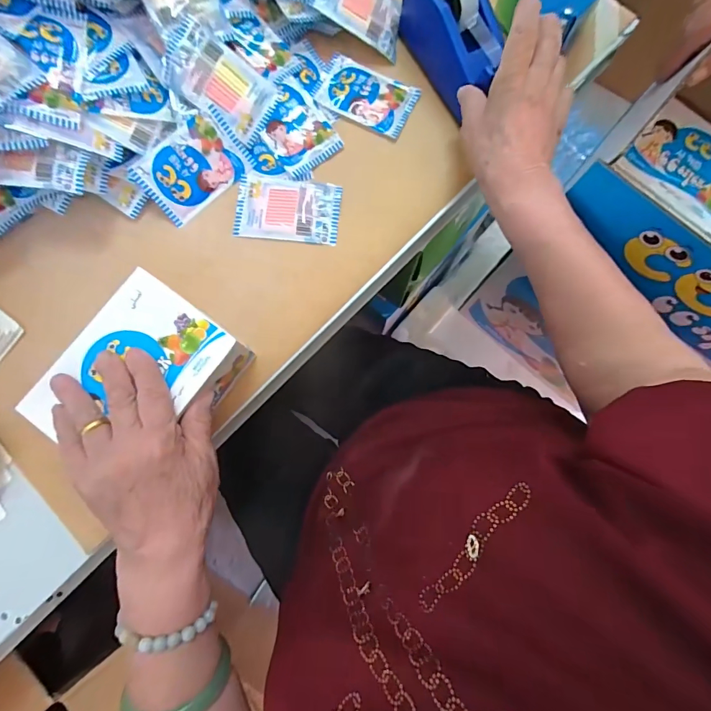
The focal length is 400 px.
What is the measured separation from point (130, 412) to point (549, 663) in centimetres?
28.3

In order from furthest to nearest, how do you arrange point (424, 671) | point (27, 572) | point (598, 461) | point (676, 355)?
1. point (27, 572)
2. point (676, 355)
3. point (598, 461)
4. point (424, 671)

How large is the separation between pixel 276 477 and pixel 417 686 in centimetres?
35.4

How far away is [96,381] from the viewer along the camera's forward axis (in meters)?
0.31

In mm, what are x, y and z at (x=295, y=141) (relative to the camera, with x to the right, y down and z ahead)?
(-62, -220, 408)

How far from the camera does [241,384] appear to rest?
1.227 feet

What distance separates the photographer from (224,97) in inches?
15.27

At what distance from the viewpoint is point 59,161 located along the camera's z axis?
351 mm

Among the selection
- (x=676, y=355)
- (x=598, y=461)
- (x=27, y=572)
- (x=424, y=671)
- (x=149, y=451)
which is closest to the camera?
(x=424, y=671)

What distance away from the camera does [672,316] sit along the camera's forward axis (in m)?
0.38

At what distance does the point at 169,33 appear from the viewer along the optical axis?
0.37 metres

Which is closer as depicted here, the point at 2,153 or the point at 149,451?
the point at 149,451

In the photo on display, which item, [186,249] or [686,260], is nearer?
[686,260]

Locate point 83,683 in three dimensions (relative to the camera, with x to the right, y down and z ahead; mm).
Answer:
(-293, 354, 429)

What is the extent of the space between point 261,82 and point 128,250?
0.707ft

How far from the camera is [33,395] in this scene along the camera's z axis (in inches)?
11.78

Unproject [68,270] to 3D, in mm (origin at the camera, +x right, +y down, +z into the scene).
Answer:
(-287, -85, 397)

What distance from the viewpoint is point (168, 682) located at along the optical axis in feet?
0.92

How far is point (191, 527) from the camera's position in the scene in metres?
0.28

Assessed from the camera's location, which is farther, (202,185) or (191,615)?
(202,185)

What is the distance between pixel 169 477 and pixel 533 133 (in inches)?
15.23

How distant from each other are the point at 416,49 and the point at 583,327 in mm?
346

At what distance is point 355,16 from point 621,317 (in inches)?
15.67
